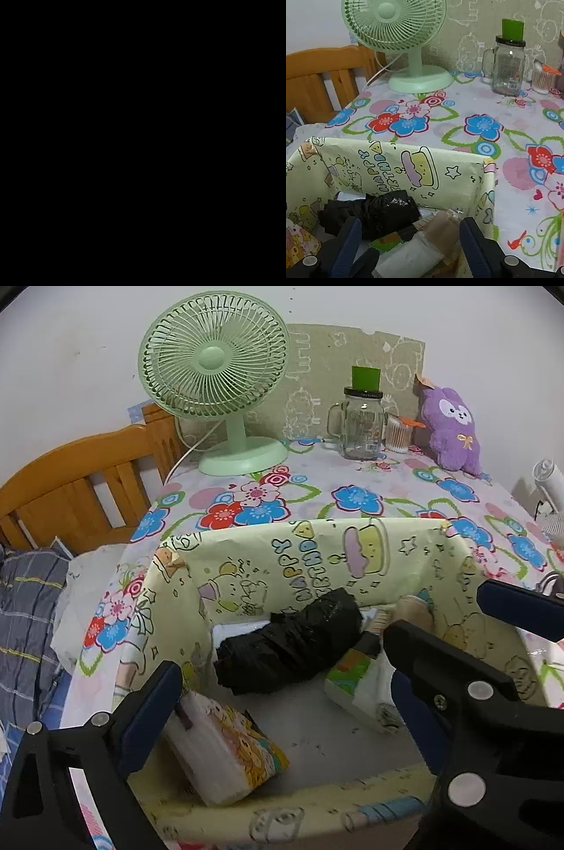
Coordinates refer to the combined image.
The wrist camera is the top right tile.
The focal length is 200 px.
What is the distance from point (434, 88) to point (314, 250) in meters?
0.431

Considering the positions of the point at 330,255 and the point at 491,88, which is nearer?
the point at 330,255

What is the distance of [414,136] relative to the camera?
351 mm

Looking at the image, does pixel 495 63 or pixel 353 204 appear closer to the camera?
pixel 353 204

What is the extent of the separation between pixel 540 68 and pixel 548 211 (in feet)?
1.290

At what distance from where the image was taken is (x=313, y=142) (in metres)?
0.198

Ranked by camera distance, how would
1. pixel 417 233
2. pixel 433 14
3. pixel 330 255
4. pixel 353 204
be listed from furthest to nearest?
pixel 433 14, pixel 353 204, pixel 417 233, pixel 330 255

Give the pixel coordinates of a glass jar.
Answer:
(507,67)

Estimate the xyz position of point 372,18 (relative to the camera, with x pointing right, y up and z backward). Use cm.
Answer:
(-9.7, 24.6, -34.1)

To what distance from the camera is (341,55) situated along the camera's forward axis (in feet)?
2.055

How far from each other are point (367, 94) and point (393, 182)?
0.365 meters

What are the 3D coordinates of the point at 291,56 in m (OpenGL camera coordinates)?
(-0.553, 0.380, -0.669)

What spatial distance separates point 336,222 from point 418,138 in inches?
7.98

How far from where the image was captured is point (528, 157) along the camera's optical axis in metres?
0.294

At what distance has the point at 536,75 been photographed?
46.8 centimetres

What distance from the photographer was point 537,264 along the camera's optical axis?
165 mm

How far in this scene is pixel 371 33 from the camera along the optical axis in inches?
14.57

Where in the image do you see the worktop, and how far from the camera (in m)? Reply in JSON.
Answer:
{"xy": [525, 129], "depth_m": 0.354}

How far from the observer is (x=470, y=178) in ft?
0.551
